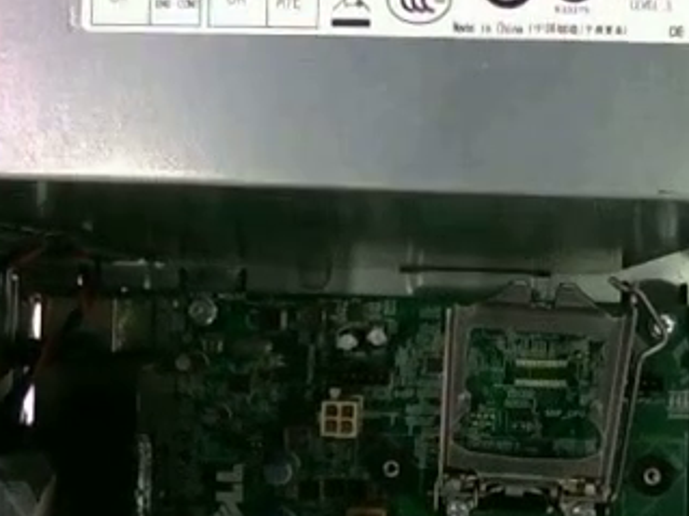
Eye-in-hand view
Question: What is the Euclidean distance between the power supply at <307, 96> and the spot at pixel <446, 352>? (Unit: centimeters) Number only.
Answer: 14.3

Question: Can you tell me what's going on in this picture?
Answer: It shows the inside of a computer, with a green circuit board below a large silver metal casing that has a white label.

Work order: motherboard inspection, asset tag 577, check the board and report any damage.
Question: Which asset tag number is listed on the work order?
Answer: The asset tag number is 577.

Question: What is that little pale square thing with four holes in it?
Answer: It is a four-pin power connector on the circuit board.

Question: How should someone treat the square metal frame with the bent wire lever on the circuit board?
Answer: Gently, without touching any contacts inside.

